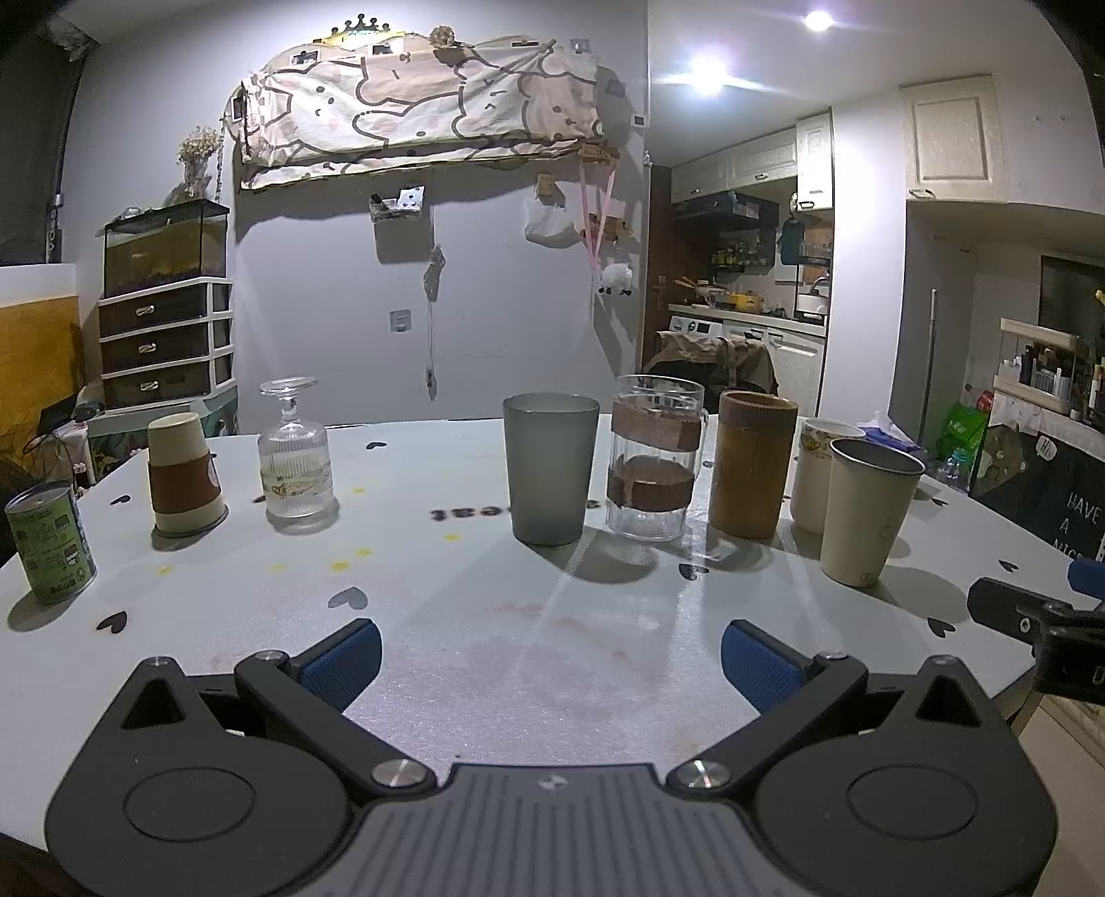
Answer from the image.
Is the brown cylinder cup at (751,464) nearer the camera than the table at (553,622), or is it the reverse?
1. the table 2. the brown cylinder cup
1. the table
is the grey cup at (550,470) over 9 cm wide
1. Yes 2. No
2. No
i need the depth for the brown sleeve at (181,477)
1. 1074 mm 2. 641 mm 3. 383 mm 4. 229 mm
3. 383 mm
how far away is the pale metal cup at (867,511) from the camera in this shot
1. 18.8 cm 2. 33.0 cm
2. 33.0 cm
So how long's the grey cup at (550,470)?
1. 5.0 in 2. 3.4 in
1. 5.0 in
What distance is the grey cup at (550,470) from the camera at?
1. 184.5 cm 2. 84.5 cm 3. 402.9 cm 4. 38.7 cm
4. 38.7 cm
